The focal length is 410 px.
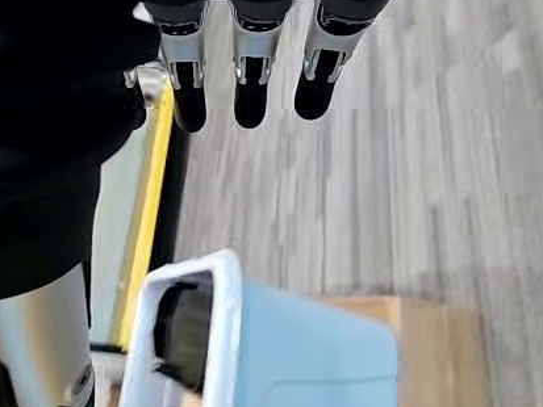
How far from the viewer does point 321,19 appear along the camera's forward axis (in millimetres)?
130

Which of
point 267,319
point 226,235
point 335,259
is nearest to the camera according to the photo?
point 267,319

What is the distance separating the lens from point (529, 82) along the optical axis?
0.672 meters

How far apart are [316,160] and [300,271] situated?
0.289 meters

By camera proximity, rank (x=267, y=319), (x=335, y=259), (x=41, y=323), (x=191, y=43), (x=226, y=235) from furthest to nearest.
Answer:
(x=226, y=235), (x=335, y=259), (x=267, y=319), (x=191, y=43), (x=41, y=323)

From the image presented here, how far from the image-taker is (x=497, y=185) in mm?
677

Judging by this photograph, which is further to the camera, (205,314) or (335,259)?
(335,259)

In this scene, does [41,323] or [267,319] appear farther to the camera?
[267,319]

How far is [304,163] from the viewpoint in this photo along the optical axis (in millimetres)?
1147

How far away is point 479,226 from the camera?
27.04 inches

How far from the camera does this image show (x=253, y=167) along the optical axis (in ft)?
4.627

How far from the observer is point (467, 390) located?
0.599 meters

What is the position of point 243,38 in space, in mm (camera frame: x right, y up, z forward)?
(-10, 59, 147)

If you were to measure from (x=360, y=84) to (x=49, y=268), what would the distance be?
1013 millimetres

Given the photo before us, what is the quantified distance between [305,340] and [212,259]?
0.132 metres

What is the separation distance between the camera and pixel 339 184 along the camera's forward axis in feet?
3.277

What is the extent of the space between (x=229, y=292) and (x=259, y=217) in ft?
2.937

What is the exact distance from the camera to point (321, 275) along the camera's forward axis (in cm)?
99.5

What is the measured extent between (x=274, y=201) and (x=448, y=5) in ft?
2.132

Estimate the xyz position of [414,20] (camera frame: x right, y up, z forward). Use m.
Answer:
(0.300, 0.389, 0.905)

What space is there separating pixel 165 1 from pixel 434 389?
59.8 cm

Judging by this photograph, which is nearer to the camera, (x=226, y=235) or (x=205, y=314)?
(x=205, y=314)

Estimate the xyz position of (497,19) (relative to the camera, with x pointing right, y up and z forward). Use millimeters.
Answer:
(382, 315, 741)
